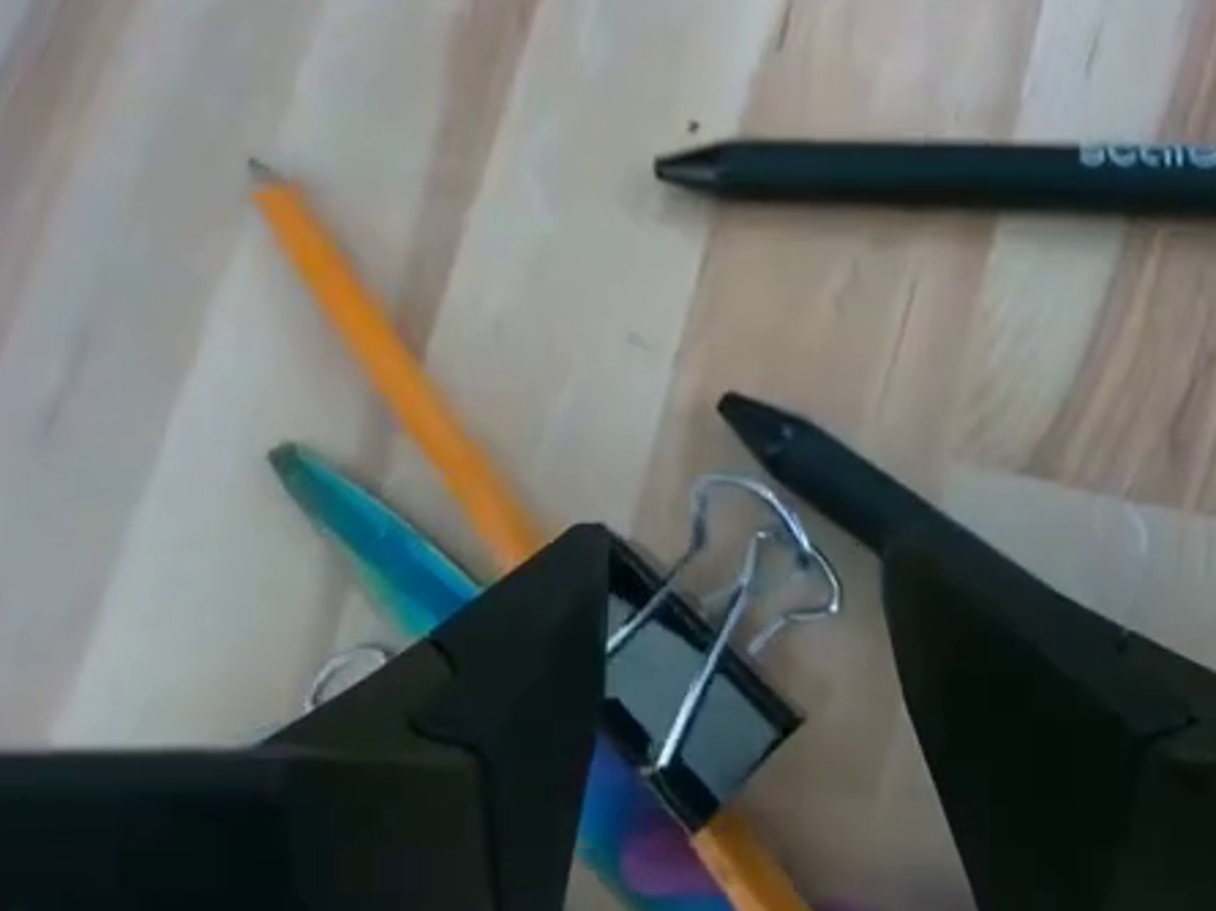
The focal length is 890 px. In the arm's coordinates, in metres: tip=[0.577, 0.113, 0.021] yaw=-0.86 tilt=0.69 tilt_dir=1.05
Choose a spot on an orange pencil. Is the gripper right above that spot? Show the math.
Orange pencil: at (391, 394)
Going straight down, the gripper lands at: (791, 593)
Error right in the image ≈ -0.066 m
Error up in the image ≈ 0.034 m
Image right, in the arm's axes = (cos(yaw), sin(yaw)) = (cos(-0.86), sin(-0.86)) = (0.652, -0.758)
Image up, in the arm's axes = (-sin(yaw), cos(yaw)) = (0.758, 0.652)
Move = error right × image right + error up × image up = -0.066 × (0.652, -0.758) + 0.034 × (0.758, 0.652) = (-0.017, 0.072) m
Goal = tip + move = (0.577, 0.113) + (-0.017, 0.072) = (0.560, 0.185) m
Distance to move = √((-0.017)² + 0.072²) = 0.074 m
Lined up (within 0.02 m)? 0.074 ≥ 0.02, so no
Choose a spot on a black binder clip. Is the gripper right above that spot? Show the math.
Black binder clip: at (699, 705)
Going straight down, the gripper lands at: (791, 593)
Error right in the image ≈ -0.013 m
Error up in the image ≈ -0.015 m
Image right, in the arm's axes = (cos(yaw), sin(yaw)) = (cos(-0.86), sin(-0.86)) = (0.652, -0.758)
Image up, in the arm's axes = (-sin(yaw), cos(yaw)) = (0.758, 0.652)
Move = error right × image right + error up × image up = -0.013 × (0.652, -0.758) + (-0.015) × (0.758, 0.652) = (-0.020, 0.000) m
Goal = tip + move = (0.577, 0.113) + (-0.020, 0.000) = (0.557, 0.113) m
Distance to move = √((-0.020)² + 0.000²) = 0.02000 m
Lined up (within 0.02 m)? 0.02000 ≥ 0.02, so no
